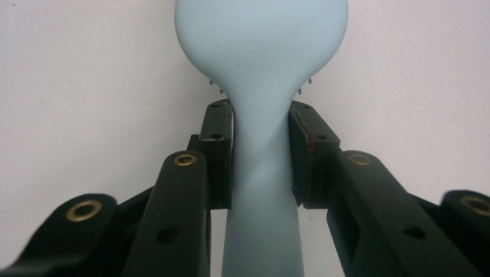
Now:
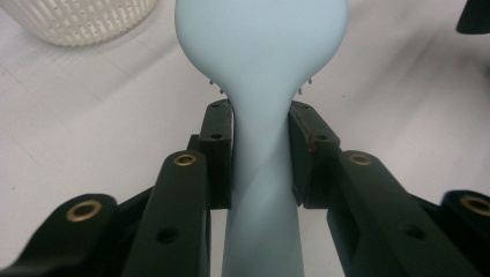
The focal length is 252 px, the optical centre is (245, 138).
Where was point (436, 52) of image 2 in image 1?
out of view
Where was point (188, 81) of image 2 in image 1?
[388, 15]
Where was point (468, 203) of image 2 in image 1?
on the gripper
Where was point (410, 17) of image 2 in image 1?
out of view
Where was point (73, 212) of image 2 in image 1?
on the gripper
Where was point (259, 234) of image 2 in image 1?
moved
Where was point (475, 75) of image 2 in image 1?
out of view
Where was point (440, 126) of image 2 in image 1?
out of view
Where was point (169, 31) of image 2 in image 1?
out of view
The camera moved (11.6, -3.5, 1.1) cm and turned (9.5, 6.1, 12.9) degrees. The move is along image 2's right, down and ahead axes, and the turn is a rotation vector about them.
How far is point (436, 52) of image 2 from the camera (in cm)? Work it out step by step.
Same point in image 1: out of view, so can't triangulate
Estimated depth ~ 23.7 cm
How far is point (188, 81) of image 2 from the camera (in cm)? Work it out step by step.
Same point in image 1: (388, 15)
Lens distortion: small
Corrected for the turn = (388, 15) rotated by (-9.5, -6.1, -12.9) degrees = (324, 45)
Shift in x = 324 - 188 = 136 px
Pixels from centre = 324 - 245 = 79 px
Depth = (focal length * move right - pixels from centre * move ahead) / shift = (252 * 11.6 - 79 * 1.1) / 136 = (2923.2 - 86.9) / 136 = 2836.3 / 136 = 20.9 cm
